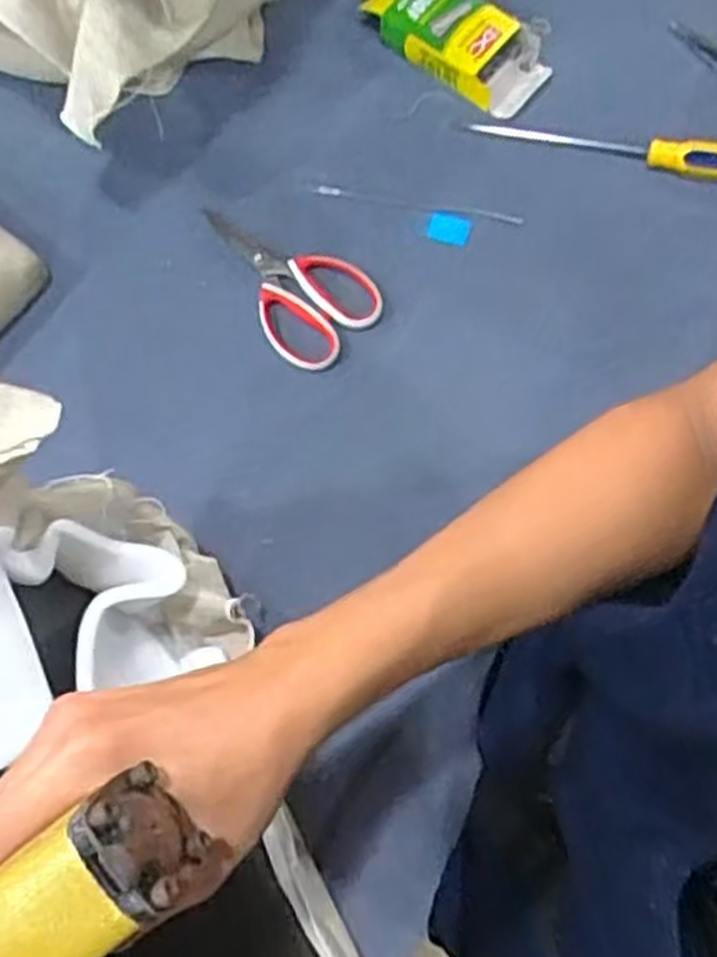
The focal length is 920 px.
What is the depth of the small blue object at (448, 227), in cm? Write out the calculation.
Edges: (426, 223), (470, 234)
Physical size ~ 4.0 cm
Apparent size = sqrt((470 - 426)**2 + (234 - 223)**2) = 45 px
Distance from the camera = focal length * physical size / apparent size = 920 * 4.0 / 45 = 81.8 cm
